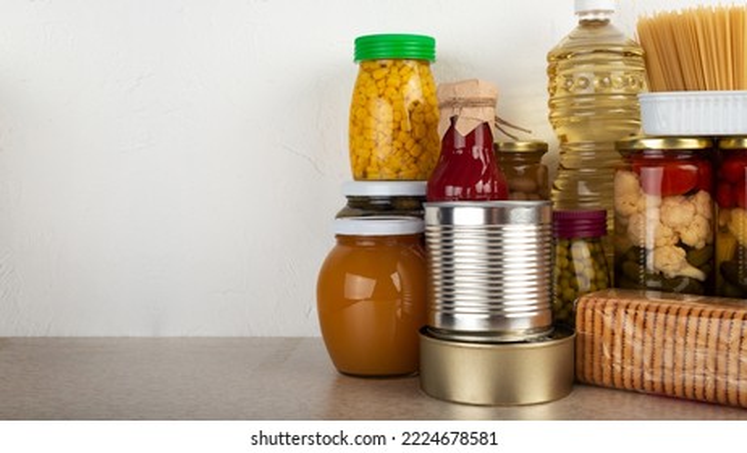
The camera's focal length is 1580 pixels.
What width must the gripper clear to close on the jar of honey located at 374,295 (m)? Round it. 0.08m
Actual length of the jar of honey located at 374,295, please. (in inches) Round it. 5in
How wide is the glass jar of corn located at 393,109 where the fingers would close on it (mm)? 65mm
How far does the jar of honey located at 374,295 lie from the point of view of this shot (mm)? 1132mm
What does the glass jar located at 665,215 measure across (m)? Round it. 0.07m
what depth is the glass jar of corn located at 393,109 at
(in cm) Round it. 119cm
